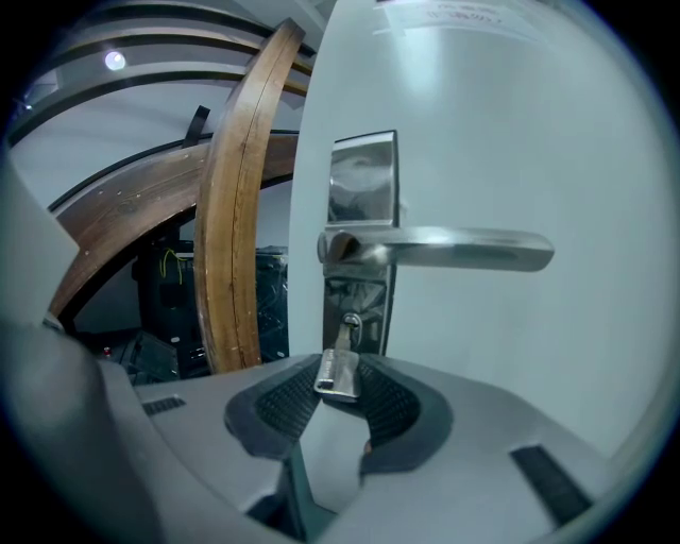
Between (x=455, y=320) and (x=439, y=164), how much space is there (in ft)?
0.437

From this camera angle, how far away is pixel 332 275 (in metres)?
0.156

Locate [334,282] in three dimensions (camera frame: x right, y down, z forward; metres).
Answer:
(-0.007, 0.008, 0.156)

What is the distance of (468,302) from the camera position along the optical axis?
109 mm

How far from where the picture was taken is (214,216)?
0.328m

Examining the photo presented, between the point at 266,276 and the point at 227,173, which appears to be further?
the point at 266,276

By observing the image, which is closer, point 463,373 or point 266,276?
point 463,373

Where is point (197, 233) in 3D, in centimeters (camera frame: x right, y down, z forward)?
(-41.4, -11.5, 36.1)

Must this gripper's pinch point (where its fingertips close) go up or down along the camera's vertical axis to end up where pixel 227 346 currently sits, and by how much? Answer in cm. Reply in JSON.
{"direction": "down", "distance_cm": 15.8}

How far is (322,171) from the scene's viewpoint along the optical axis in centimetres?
15.9

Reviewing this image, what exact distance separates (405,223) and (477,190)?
68 millimetres

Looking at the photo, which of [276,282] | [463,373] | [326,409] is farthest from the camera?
[276,282]

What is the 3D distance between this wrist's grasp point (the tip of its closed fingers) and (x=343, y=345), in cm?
1.4

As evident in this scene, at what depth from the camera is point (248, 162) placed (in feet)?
1.225

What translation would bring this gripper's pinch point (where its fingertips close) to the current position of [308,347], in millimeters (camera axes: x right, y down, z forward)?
(-33, 37, 75)

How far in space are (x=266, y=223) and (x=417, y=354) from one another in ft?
7.884

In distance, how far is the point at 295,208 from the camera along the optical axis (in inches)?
7.02

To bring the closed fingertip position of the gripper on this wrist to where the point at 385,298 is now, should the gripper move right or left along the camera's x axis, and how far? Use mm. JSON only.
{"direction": "right", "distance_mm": 44}

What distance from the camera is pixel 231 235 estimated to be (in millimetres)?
375

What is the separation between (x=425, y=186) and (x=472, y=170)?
44mm

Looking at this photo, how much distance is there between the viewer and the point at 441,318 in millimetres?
119

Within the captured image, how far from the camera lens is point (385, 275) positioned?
0.132 metres

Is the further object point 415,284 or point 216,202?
point 216,202

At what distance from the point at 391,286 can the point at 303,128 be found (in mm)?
228

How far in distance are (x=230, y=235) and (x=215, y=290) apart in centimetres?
15.0

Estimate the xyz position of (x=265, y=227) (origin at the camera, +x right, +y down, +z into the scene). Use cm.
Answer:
(-108.6, -64.8, 211.0)

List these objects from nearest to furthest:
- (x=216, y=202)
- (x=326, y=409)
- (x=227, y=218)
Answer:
(x=326, y=409)
(x=216, y=202)
(x=227, y=218)
